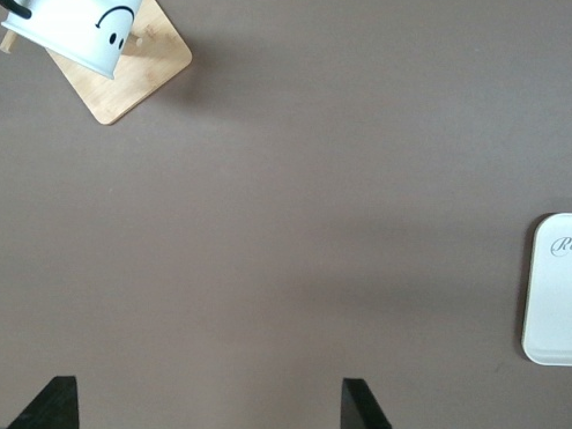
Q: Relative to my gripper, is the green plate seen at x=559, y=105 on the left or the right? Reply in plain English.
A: The camera can't see the green plate from here.
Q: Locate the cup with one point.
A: x=79, y=14
